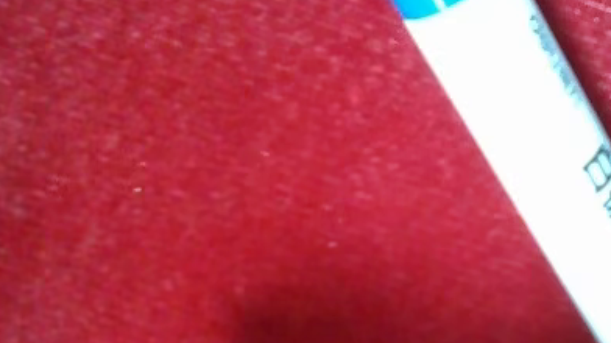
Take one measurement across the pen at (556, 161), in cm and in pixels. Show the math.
Real size ≈ 1.6 cm
Opposite edges: (506, 192), (605, 132)
Apparent size = sqrt((605 - 506)^2 + (192 - 132)^2) = 116 px
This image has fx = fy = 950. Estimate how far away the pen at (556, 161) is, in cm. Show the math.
Depth = focal length * real size / apparent size = 950 * 1.6 / 116 = 13.1 cm
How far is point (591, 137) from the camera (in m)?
0.128
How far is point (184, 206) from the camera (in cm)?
14.3
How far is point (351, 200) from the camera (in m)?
0.144
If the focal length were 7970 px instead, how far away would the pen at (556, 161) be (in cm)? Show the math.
Depth = focal length * real size / apparent size = 7970 * 1.6 / 116 = 109.9 cm
